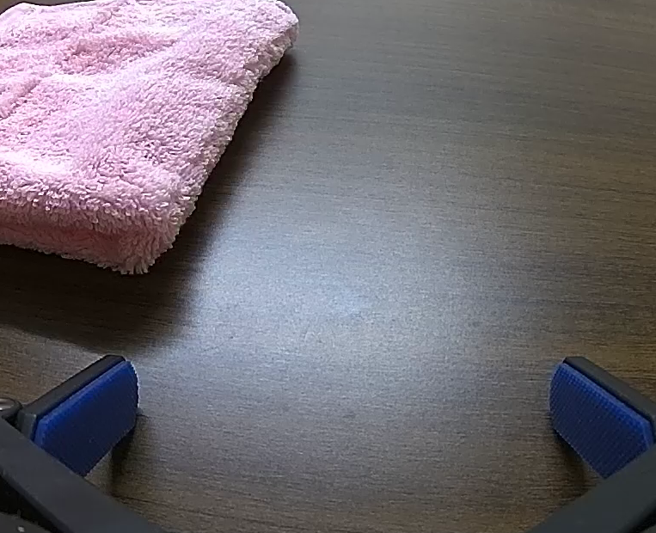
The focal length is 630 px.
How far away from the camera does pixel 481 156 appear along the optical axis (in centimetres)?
23.7

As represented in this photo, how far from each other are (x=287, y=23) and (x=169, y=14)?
56 millimetres

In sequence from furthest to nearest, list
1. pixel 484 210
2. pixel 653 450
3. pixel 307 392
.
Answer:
pixel 484 210 → pixel 307 392 → pixel 653 450

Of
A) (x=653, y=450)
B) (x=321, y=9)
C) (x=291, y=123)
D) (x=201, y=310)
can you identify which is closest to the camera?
(x=653, y=450)

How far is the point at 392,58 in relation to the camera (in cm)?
29.9

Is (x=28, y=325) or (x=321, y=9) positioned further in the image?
(x=321, y=9)

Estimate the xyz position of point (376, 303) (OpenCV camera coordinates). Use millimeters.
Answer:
(14, 11, 183)

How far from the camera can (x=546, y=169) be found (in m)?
0.230

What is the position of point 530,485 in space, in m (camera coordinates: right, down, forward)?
(0.047, 0.052, 0.139)

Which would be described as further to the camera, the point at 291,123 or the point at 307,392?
the point at 291,123

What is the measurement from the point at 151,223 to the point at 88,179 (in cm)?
2.5

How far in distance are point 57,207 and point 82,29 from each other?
13.7 centimetres

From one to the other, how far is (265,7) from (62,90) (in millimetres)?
101

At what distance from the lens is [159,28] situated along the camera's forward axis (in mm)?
264

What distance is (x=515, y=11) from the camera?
0.348m

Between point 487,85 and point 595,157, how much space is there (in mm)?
67

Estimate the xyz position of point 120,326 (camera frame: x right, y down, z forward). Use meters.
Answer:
(-0.059, 0.018, 0.177)

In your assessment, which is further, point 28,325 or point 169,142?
point 169,142

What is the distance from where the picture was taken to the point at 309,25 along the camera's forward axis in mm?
331

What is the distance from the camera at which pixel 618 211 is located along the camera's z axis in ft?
0.693

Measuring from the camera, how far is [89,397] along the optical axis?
0.109 metres

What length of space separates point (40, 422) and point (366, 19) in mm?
298

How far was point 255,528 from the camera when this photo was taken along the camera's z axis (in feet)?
0.439
